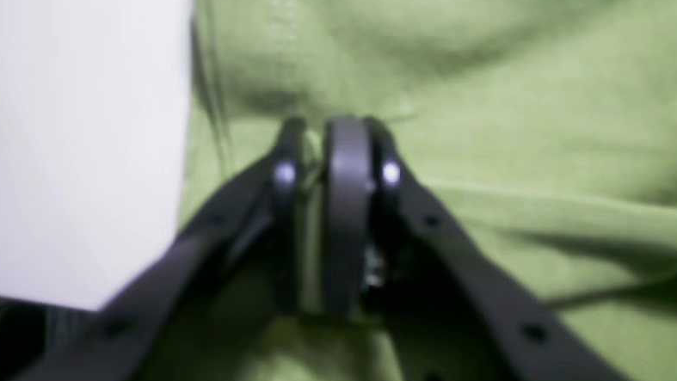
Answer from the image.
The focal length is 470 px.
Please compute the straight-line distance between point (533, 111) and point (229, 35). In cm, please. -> 8.0 centimeters
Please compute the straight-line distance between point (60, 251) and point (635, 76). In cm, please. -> 16.1 centimeters
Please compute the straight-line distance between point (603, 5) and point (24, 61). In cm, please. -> 15.4 centimeters
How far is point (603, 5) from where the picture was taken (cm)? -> 12.1 centimeters
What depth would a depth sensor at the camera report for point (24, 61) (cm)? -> 12.5 centimeters
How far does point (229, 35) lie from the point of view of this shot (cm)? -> 11.3 centimeters
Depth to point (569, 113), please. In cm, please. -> 12.4 centimeters
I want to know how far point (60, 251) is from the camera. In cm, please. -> 12.7 centimeters
